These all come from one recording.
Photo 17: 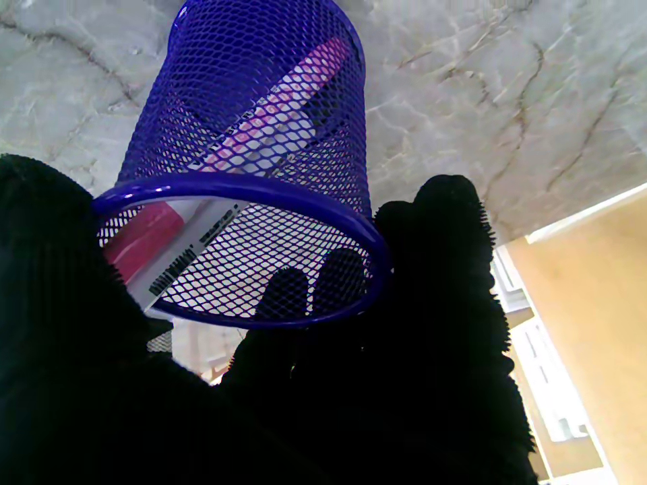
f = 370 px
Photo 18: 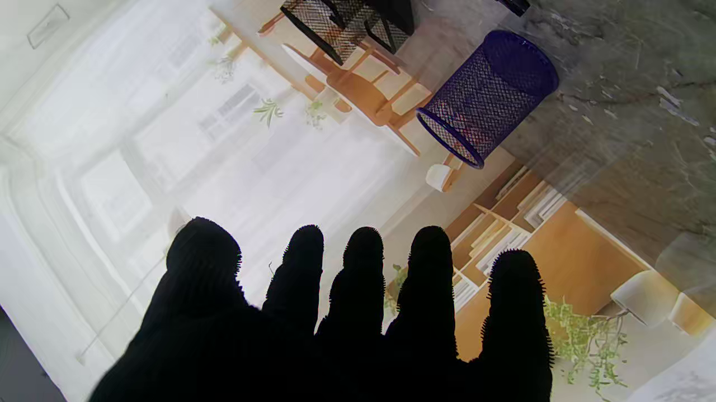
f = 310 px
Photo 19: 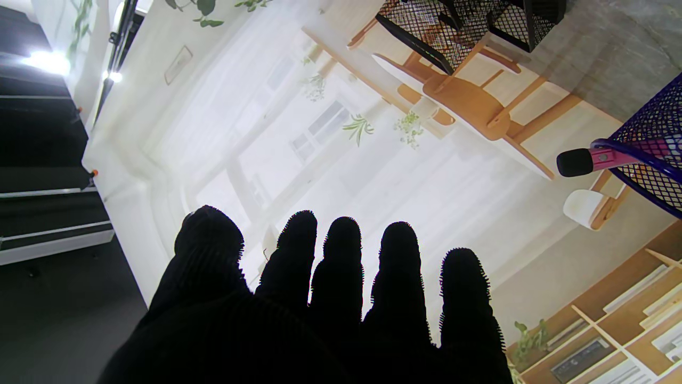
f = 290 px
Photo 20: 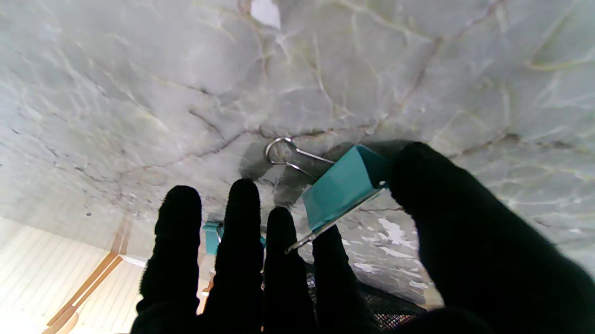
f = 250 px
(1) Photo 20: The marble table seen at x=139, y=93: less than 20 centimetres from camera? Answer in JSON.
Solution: {"value": true}
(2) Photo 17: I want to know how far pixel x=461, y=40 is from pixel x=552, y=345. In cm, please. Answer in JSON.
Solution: {"value_cm": 29.9}
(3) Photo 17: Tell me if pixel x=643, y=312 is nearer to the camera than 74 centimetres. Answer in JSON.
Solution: {"value": true}
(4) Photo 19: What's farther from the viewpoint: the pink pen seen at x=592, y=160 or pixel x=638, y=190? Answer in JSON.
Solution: {"value": "pixel x=638, y=190"}
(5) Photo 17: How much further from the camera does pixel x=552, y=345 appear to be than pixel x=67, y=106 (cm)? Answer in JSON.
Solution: {"value_cm": 19.2}
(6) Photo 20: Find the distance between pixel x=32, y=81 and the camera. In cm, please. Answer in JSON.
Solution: {"value_cm": 11.3}
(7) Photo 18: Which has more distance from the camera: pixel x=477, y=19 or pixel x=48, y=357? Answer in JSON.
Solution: {"value": "pixel x=48, y=357"}
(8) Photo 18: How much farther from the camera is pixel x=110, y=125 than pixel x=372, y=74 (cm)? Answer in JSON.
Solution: {"value_cm": 13.3}
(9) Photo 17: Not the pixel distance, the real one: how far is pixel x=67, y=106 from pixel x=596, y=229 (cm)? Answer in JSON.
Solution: {"value_cm": 44.4}
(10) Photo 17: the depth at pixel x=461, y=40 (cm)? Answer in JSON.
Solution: {"value_cm": 17.7}
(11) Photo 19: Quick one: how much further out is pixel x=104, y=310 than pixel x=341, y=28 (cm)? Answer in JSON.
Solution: {"value_cm": 179.4}
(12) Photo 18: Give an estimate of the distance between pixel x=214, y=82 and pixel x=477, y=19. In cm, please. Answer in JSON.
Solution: {"value_cm": 64.8}
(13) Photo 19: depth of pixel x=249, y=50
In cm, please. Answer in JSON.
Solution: {"value_cm": 82.2}
